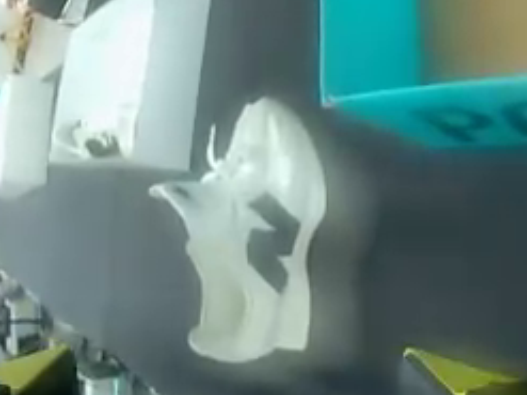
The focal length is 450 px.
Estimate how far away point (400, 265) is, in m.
0.403
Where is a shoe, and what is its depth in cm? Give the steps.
Position in the image: (250, 214)
Edges: (228, 145), (279, 346)
Size in pixels = sqrt((279 - 228)^2 + (346 - 145)^2) = 207 px
Real size ≈ 22.2 cm
Depth = focal length * real size / size in pixels = 450 * 22.2 / 207 = 48.3 cm
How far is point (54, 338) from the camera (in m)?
2.492
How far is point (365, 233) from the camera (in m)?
0.435
